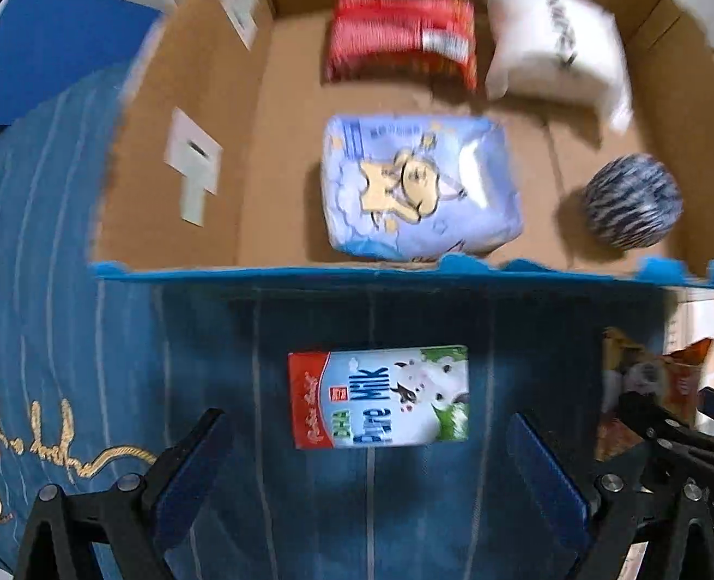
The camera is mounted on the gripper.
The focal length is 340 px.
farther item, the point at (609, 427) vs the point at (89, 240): point at (89, 240)
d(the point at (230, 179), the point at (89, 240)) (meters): 0.136
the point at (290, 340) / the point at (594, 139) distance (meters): 0.252
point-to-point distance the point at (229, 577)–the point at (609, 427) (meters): 0.286
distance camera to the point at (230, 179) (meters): 0.176
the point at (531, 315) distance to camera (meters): 0.174
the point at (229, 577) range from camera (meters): 0.164
